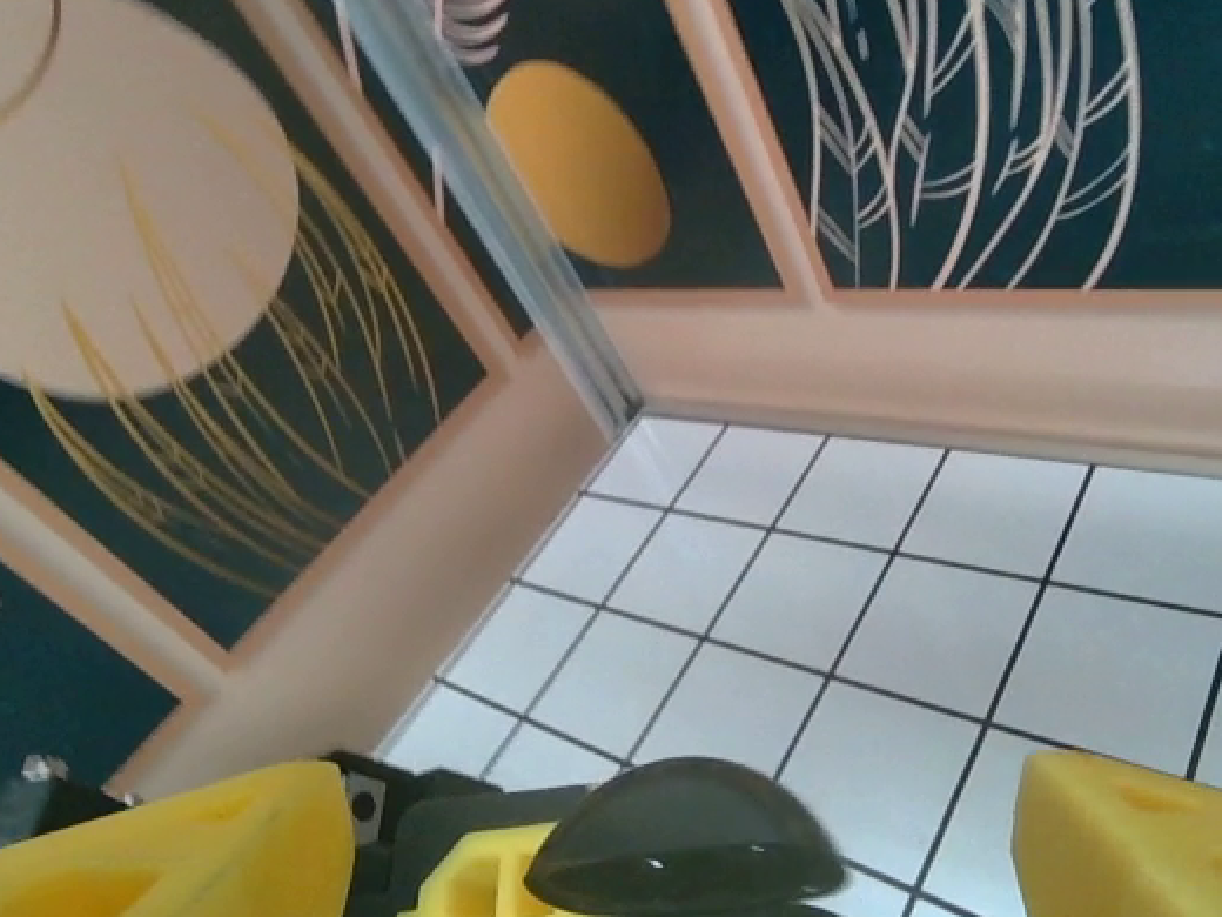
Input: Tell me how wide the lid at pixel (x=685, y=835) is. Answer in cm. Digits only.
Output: 2.1
